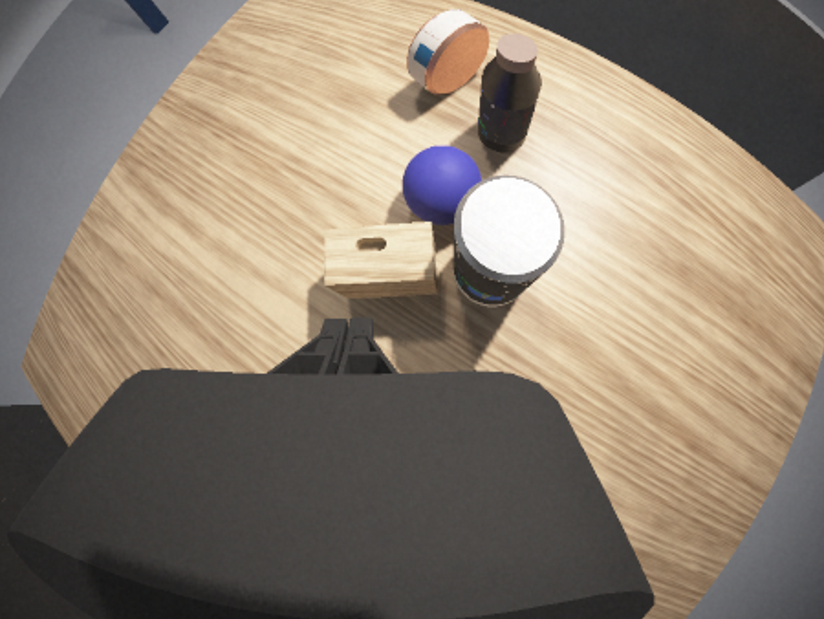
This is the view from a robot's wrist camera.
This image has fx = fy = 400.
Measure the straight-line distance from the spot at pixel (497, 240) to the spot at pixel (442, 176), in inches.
approx. 4 inches
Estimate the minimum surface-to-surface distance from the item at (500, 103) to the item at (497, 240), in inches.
approx. 3 inches
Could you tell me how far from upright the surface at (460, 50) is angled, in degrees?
approx. 0°
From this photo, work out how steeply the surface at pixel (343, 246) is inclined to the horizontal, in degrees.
approx. 0°
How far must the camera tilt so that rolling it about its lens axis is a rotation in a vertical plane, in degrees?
approx. 82°
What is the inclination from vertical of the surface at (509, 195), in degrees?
approx. 90°
